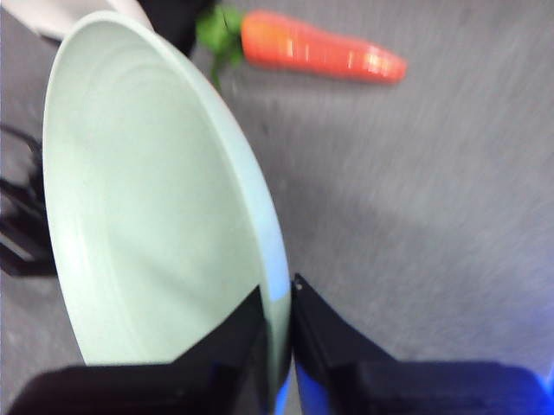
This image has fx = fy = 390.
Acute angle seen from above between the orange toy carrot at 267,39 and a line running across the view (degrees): 15
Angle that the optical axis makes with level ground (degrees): 67
